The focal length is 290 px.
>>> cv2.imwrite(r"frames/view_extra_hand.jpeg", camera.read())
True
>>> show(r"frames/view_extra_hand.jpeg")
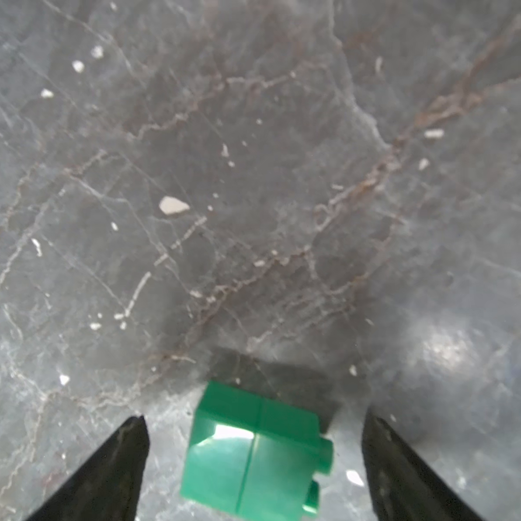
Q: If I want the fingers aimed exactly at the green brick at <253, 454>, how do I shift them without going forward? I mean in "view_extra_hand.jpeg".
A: Left by 0.2 centimeters and down by 0.0 centimeters.
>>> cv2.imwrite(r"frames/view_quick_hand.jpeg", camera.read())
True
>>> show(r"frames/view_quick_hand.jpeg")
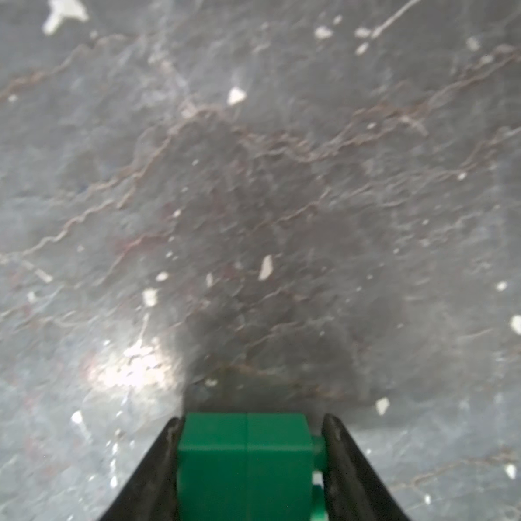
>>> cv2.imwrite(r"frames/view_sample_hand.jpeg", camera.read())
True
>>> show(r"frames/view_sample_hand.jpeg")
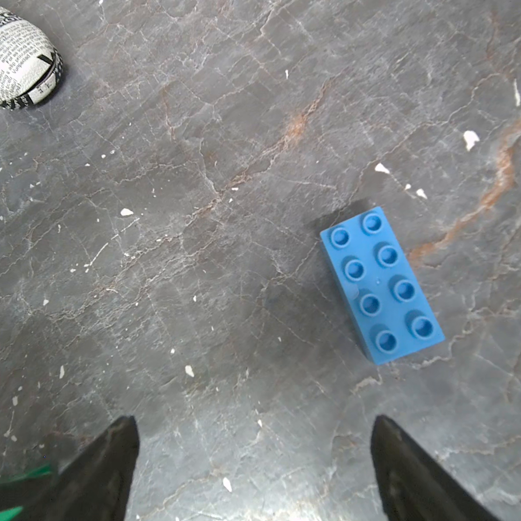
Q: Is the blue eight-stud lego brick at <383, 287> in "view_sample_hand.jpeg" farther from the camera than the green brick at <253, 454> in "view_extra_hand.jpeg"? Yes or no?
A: Yes.
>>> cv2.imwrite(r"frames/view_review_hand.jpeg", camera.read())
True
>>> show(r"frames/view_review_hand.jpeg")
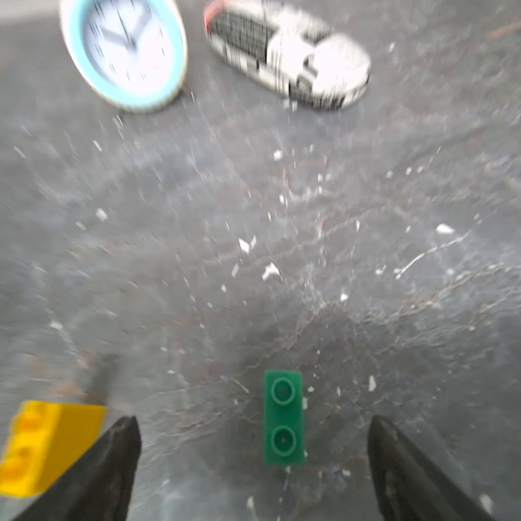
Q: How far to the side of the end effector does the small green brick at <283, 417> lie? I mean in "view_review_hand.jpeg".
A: Right by 0.9 centimeters.
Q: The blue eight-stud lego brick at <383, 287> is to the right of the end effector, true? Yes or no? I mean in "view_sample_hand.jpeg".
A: Yes.
